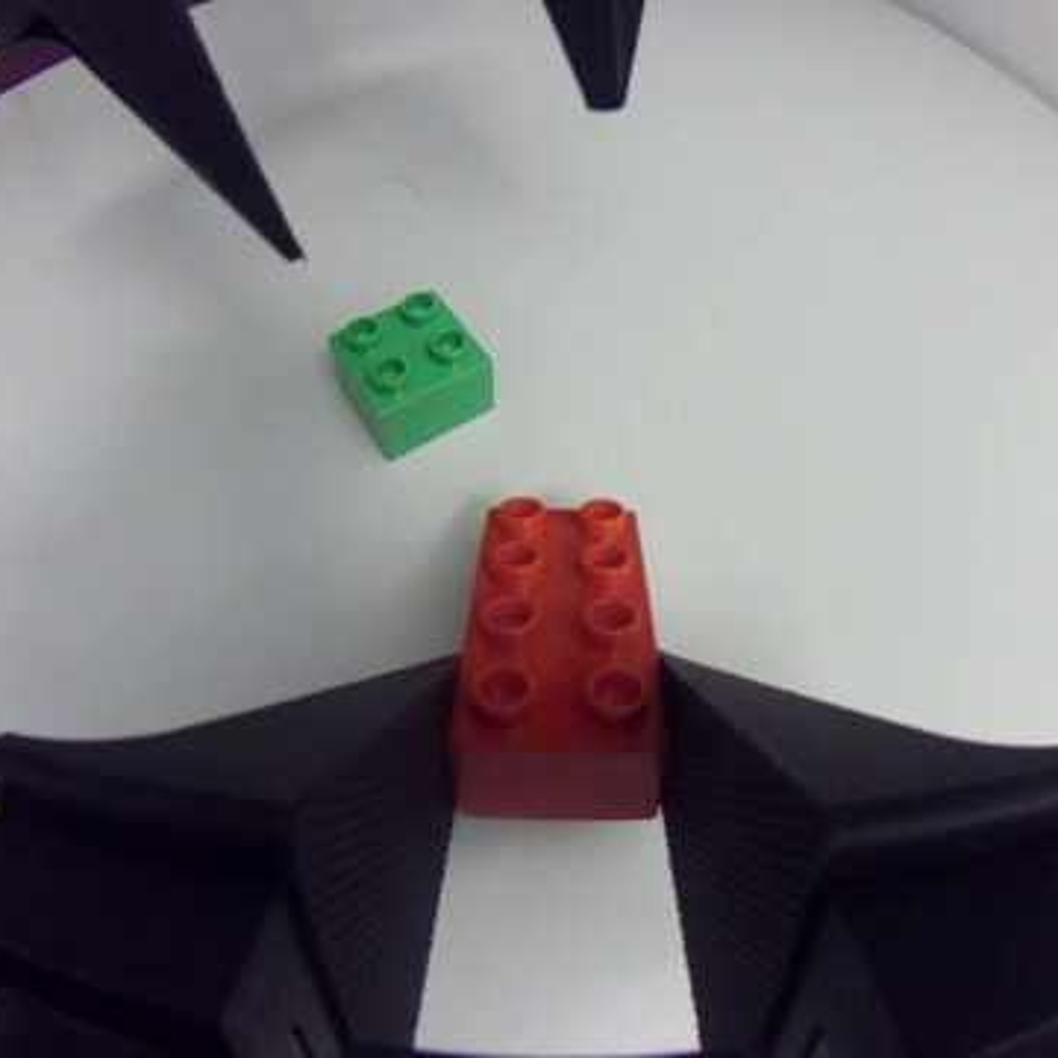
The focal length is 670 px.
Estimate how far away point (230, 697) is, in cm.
13.1
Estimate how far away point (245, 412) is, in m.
0.169
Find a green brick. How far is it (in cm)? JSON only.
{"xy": [415, 371], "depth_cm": 15.5}
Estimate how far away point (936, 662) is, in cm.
14.8
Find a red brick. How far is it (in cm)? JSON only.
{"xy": [562, 650], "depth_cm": 11.0}
